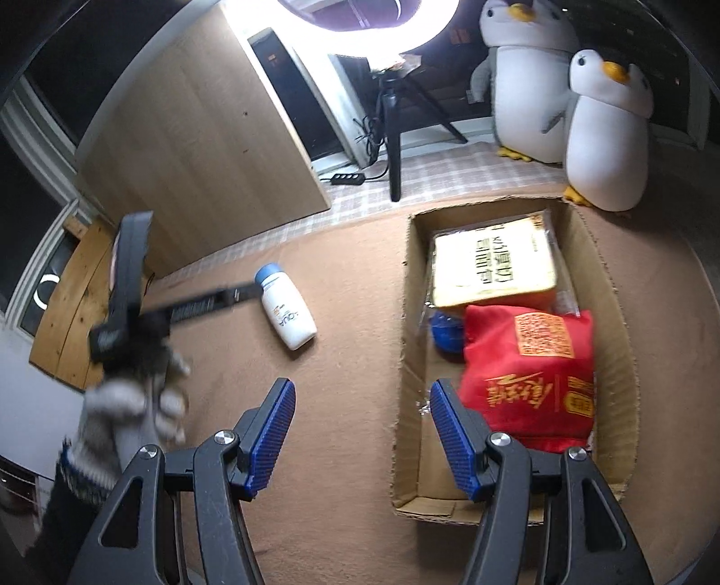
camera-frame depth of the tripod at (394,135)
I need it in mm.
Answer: 325 millimetres.
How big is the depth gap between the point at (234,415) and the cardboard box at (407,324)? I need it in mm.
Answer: Looks like 93 millimetres.
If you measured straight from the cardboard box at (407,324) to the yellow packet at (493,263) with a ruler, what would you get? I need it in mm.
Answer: 83 millimetres or so.
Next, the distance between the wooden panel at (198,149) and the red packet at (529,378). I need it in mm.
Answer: Roughly 531 millimetres in a straight line.
